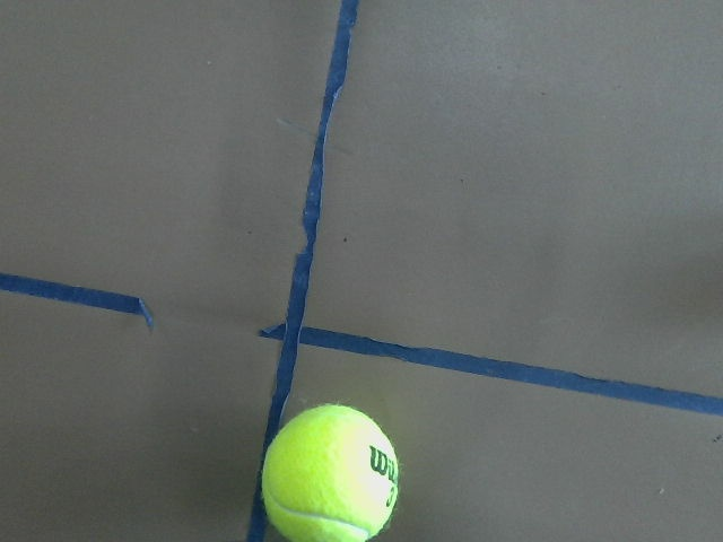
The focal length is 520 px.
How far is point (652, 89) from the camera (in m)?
0.291
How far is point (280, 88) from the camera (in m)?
0.301
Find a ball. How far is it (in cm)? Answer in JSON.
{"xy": [330, 477], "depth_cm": 23.4}
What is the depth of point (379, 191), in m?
0.298
